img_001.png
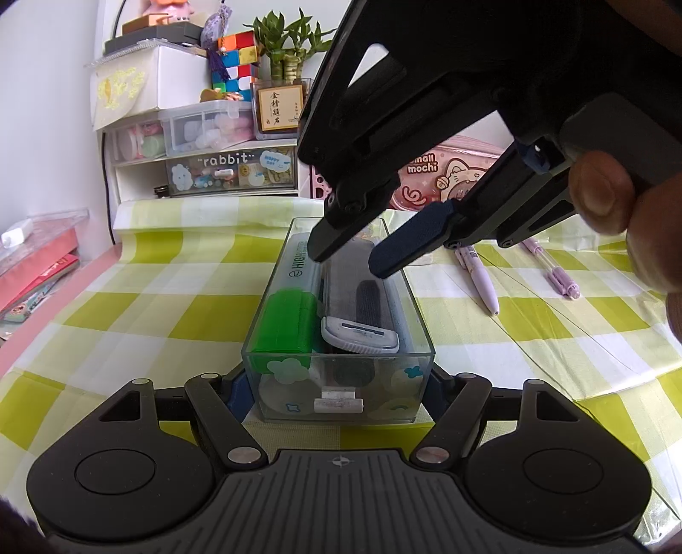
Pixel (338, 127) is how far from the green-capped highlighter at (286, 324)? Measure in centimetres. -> It's about 7.4 cm.
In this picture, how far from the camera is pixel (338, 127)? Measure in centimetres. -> Approximately 7.3 cm.
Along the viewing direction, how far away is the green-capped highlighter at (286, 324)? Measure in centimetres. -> Approximately 11.9 cm.
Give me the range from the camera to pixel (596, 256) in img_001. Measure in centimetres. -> The depth is 30.2 cm.
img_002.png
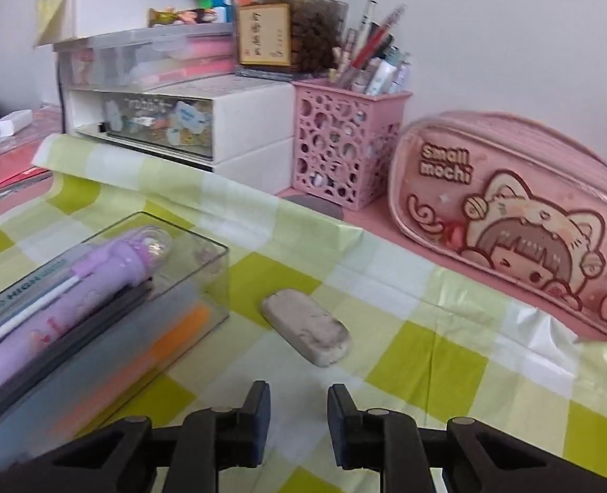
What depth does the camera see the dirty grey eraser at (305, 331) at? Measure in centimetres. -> Roughly 19.1 cm from the viewpoint.
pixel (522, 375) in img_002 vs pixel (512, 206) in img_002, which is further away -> The more distant is pixel (512, 206) in img_002.
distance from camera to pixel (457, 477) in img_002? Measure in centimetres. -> Estimated at 6.8 cm.
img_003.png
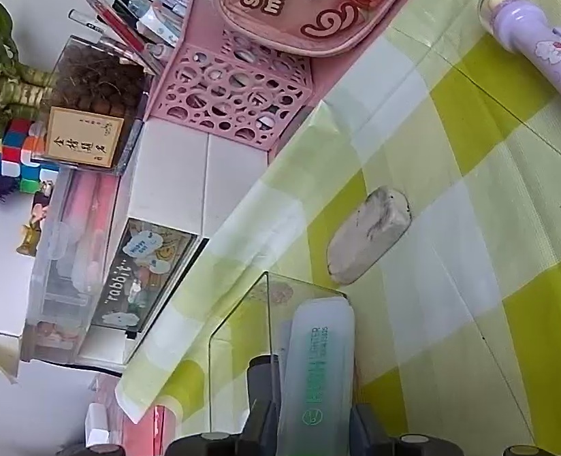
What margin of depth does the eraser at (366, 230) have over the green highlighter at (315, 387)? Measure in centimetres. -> 7.5 cm more distance.
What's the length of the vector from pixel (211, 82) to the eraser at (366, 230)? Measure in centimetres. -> My estimate is 16.9 cm.
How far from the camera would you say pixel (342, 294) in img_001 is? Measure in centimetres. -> 13.7 cm.
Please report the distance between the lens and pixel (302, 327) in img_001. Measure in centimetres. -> About 11.8 cm from the camera.
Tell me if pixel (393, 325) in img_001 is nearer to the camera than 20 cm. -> Yep.
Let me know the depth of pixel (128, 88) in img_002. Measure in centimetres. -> I'd say 27.2 cm.
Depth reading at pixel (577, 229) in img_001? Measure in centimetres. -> Pixel (577, 229) in img_001 sits about 30.7 cm away.
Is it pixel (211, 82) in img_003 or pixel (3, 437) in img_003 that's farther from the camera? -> Pixel (3, 437) in img_003 is the more distant one.
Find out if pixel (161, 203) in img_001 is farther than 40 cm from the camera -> Nope.
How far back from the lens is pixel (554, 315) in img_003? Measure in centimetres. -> Estimated at 13.3 cm.
